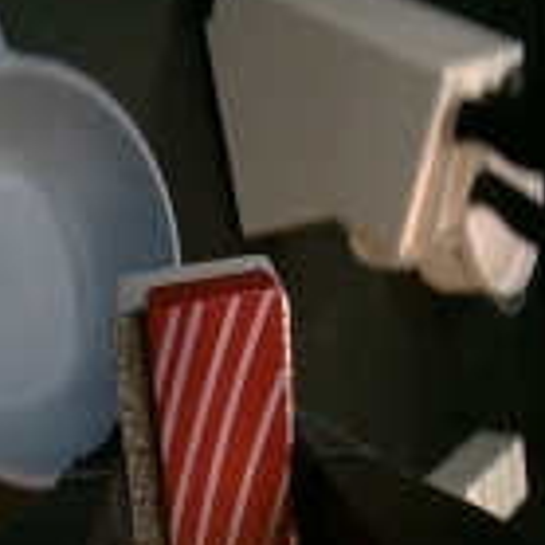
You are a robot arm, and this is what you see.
From the lens, the bowl at (25, 260) is about 28.4 cm away.
Checking the surface at (76, 147) against the surface at (209, 213), the farther from the camera turns out to be the surface at (209, 213).
Seen from the camera, the surface at (96, 45) lies at a depth of 31.9 cm.
Checking the surface at (209, 245) against the surface at (64, 374), the farther from the camera turns out to be the surface at (209, 245).
